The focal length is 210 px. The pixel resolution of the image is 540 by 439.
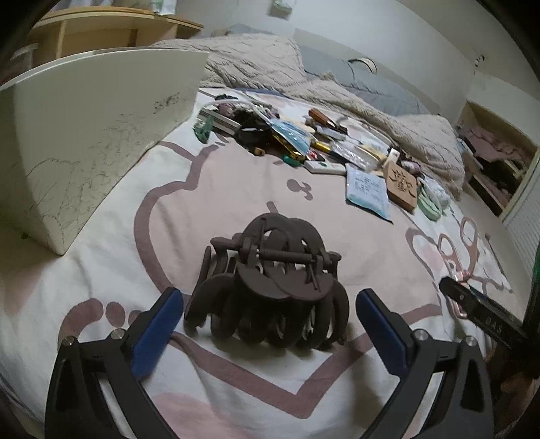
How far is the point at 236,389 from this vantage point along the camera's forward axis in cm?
7.4

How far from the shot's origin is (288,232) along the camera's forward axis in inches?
3.86

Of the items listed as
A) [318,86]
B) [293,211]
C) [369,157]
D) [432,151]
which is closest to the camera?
[293,211]

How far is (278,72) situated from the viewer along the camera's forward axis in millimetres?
594

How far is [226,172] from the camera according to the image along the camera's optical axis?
19.9cm

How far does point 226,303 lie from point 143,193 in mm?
117

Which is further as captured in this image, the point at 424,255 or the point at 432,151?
the point at 432,151

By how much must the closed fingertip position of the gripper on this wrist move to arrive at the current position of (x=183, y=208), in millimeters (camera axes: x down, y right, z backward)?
(-52, -62, -13)

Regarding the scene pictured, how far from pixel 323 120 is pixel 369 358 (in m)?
0.38

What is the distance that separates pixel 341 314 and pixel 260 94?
21.94 inches

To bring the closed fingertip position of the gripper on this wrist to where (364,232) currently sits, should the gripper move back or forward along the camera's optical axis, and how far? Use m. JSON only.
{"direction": "forward", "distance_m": 0.055}

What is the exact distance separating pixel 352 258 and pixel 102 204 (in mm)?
205

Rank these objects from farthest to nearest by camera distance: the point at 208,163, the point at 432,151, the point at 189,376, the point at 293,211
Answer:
the point at 432,151 > the point at 208,163 > the point at 293,211 > the point at 189,376

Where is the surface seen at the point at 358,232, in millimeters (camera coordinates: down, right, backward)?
(1, 85, -182)

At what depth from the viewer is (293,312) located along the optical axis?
7.9 centimetres

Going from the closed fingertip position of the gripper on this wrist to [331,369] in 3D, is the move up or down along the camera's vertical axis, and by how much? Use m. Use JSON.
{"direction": "down", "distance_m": 0.038}

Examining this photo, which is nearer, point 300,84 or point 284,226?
point 284,226

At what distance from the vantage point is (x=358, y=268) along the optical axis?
0.483ft

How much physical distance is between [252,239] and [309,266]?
2.8 cm

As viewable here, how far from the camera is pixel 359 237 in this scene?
0.577 ft

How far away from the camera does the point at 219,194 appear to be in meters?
0.17

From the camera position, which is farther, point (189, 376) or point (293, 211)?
point (293, 211)

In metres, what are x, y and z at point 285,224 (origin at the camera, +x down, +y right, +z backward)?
(-0.003, 0.008, -0.101)

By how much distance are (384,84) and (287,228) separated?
3.733 ft

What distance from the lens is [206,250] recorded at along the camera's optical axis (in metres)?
0.12

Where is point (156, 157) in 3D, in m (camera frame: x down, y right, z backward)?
(-0.077, -0.115, -0.183)

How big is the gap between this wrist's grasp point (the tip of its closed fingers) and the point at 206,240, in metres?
0.05
